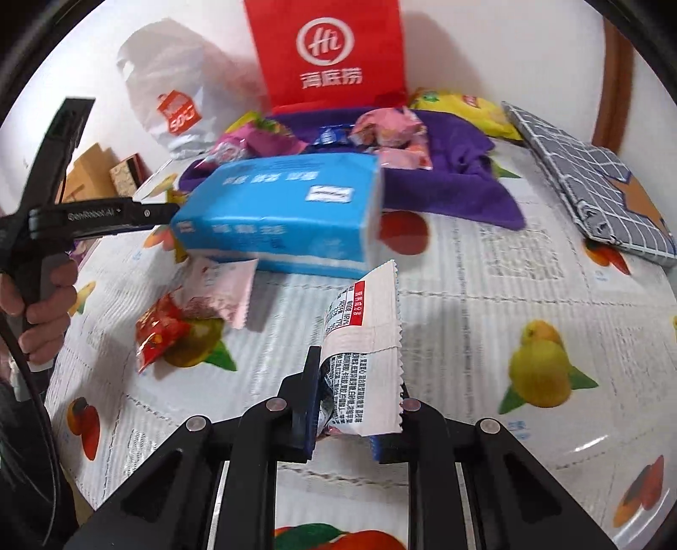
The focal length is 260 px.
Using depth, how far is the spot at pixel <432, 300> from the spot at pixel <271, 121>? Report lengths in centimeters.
roughly 29.8 cm
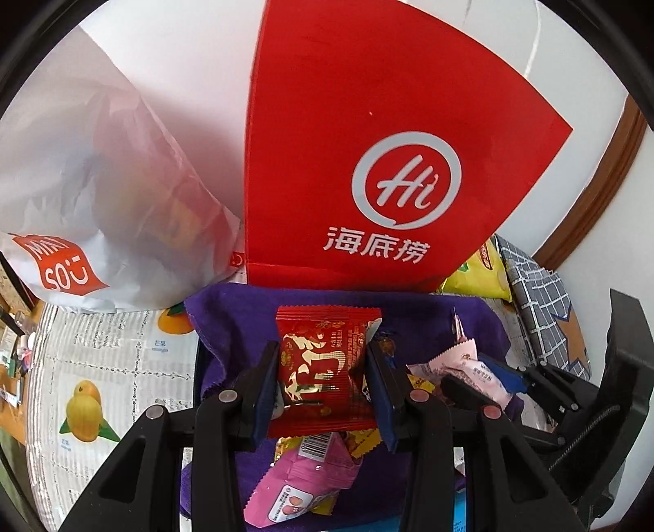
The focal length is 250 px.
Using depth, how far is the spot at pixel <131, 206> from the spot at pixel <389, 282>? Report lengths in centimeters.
roughly 23.6 cm
